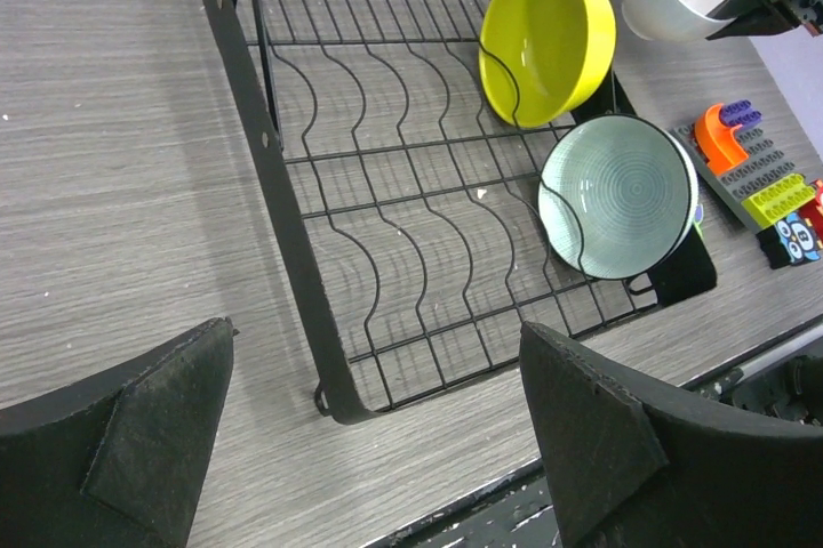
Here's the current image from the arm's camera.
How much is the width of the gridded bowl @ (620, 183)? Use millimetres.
109 millimetres
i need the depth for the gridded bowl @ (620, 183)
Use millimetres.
350 millimetres
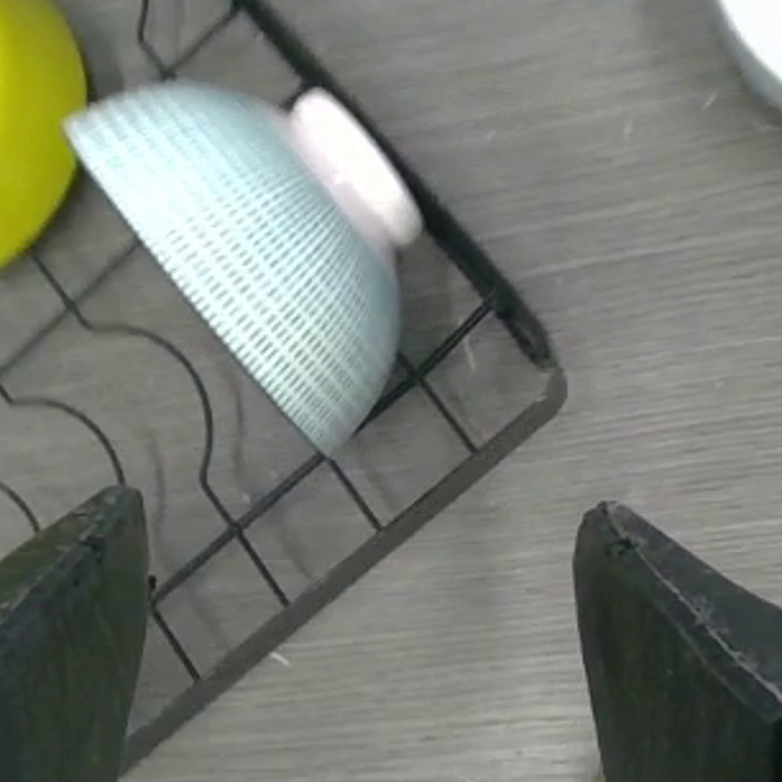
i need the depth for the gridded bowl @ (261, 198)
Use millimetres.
252 millimetres
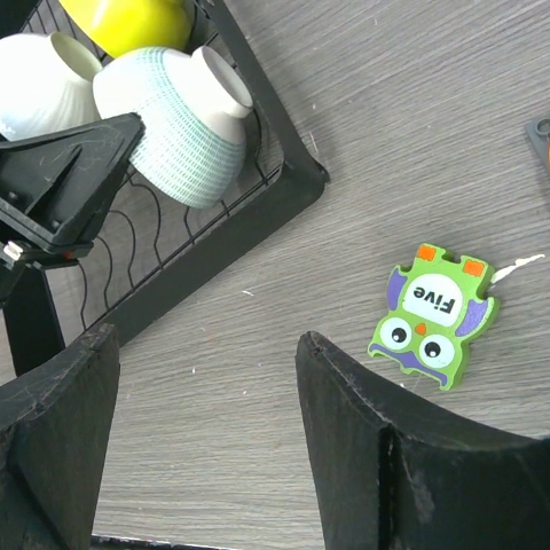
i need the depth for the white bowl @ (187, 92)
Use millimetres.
276 millimetres
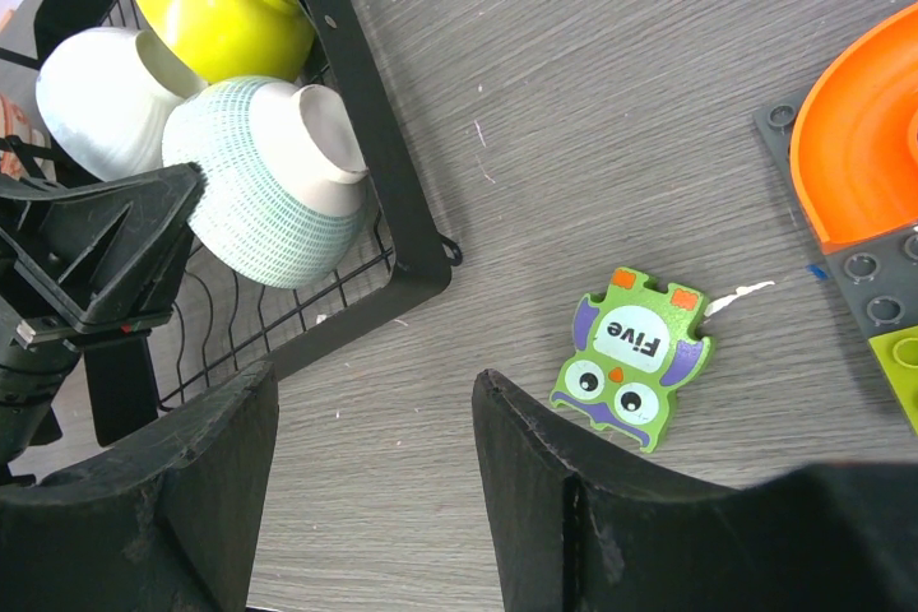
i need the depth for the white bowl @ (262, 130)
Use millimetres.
240 millimetres
